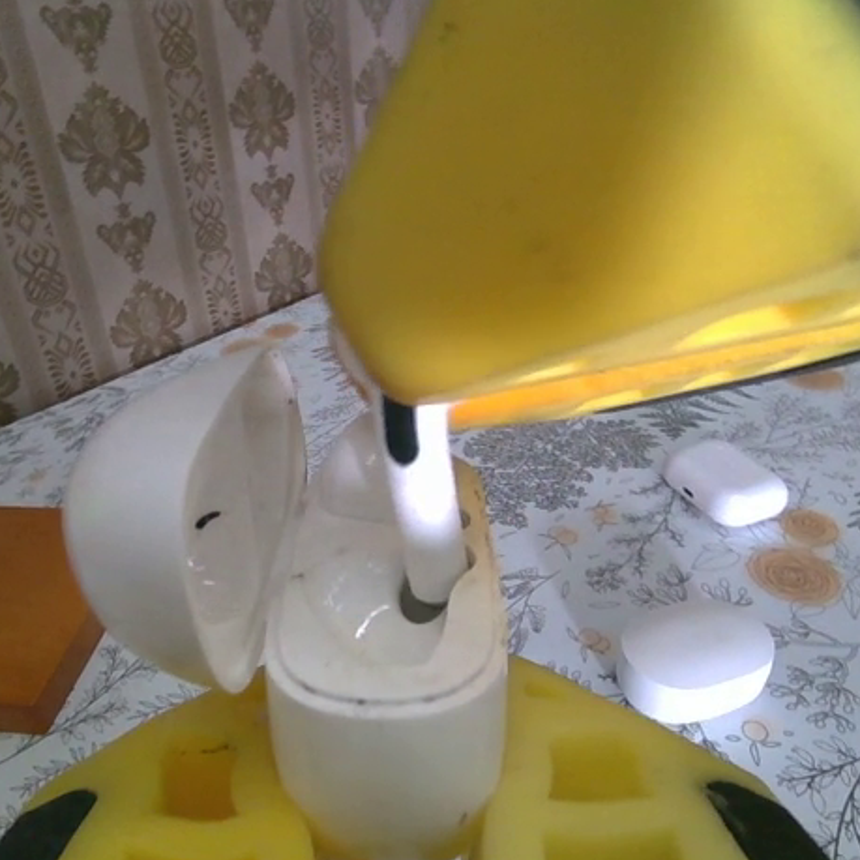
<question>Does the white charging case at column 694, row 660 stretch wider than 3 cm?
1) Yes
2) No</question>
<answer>1)</answer>
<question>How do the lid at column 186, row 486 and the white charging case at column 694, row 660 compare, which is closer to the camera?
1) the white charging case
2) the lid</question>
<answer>2)</answer>
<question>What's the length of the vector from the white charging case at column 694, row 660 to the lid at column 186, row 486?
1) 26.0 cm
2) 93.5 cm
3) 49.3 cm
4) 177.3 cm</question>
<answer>1)</answer>
